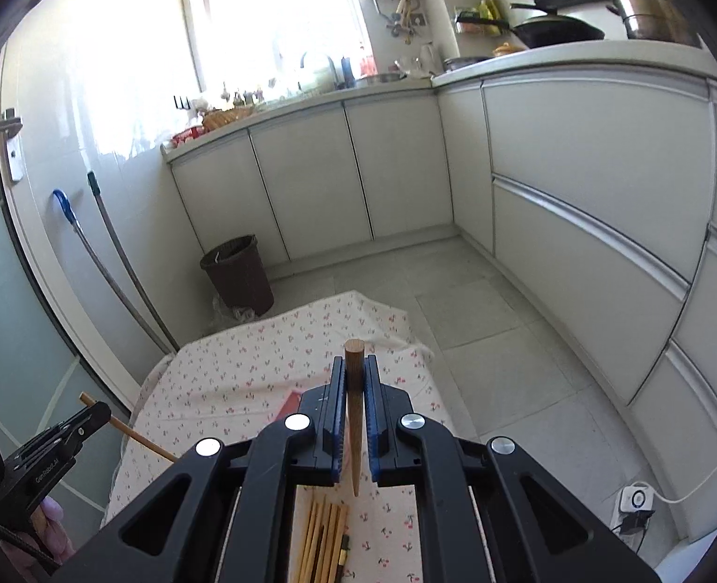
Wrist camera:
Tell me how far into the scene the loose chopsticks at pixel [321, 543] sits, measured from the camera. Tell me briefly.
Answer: About 243 mm.
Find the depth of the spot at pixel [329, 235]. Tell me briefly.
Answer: 1296 mm or so.
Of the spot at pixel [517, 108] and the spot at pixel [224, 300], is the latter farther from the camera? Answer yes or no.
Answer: Yes.
